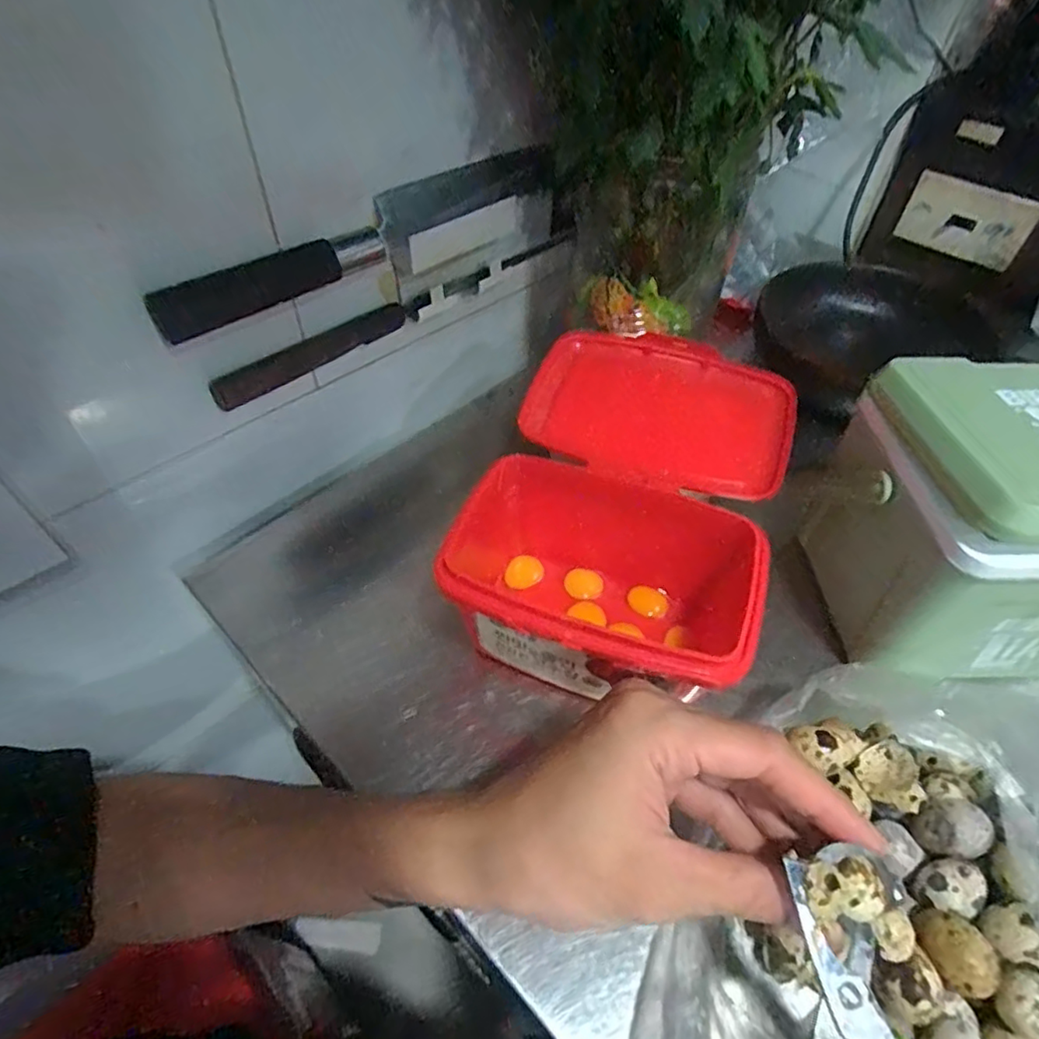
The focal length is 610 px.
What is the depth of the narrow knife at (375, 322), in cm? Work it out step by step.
Edge pixels: (211, 395), (569, 239)
Real size parallel to the image plane ≈ 29.5 cm
Apparent size = √((569 − 211)² + (395 − 239)²) = 391 px
Depth = focal length × real size ÷ apparent size = 610 × 29.5 ÷ 391 = 46.0 cm
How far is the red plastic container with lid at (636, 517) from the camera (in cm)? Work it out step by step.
Edge pixels: (601, 333), (601, 698)
Real size parallel to the image plane ≈ 22.7 cm
Apparent size = 698 − 333 = 365 px
Depth = focal length × real size ÷ apparent size = 610 × 22.7 ÷ 365 = 37.9 cm
